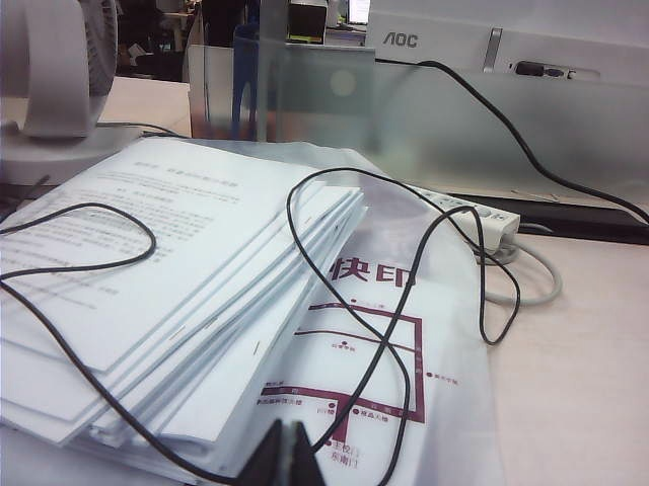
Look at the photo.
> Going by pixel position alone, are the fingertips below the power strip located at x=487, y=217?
Yes.
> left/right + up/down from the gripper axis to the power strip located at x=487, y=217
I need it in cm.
The sideways and vertical offset from the gripper's axis to the power strip located at x=487, y=217 is 16.9 cm to the right and 13.3 cm down.
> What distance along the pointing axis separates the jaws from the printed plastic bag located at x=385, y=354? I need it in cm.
It's 16.9 cm.
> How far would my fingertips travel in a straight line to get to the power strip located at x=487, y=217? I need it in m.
0.437 m.
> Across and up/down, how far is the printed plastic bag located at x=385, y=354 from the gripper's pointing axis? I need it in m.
To line the gripper up with the printed plastic bag located at x=385, y=354 in its own frame, it should move 0.043 m to the right and 0.135 m down.
